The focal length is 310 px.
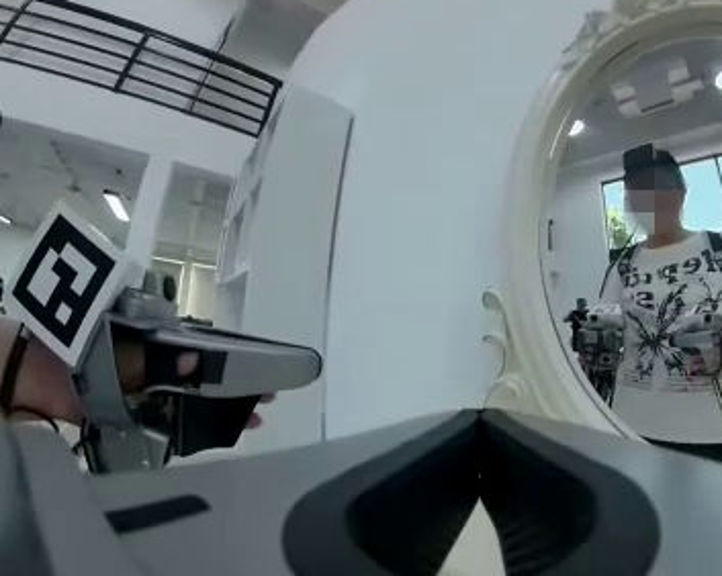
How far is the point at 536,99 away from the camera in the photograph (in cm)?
35.4

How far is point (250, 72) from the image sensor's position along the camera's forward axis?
324.4 cm

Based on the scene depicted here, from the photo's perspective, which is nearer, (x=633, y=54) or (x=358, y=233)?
(x=633, y=54)

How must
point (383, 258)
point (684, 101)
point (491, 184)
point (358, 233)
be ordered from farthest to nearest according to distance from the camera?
point (358, 233) > point (383, 258) > point (491, 184) > point (684, 101)

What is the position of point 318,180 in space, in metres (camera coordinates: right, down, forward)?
(-0.156, -0.354, 1.047)

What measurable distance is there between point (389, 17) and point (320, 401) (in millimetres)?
1488

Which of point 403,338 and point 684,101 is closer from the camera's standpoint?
point 684,101

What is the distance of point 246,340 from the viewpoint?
206mm

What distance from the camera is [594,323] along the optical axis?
0.299m

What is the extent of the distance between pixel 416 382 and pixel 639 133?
59.3 centimetres

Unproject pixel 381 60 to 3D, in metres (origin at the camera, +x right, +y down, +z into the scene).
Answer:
(0.019, -0.837, 0.999)

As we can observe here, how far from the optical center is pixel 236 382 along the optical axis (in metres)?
0.190

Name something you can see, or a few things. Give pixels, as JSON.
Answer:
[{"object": "mirror", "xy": [720, 276]}]

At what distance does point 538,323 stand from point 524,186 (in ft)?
0.639

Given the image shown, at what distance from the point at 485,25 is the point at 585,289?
2.145 feet

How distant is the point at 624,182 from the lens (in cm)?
27.5

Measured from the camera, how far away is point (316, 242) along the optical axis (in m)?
1.038

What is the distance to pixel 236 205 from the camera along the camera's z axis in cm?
155.4
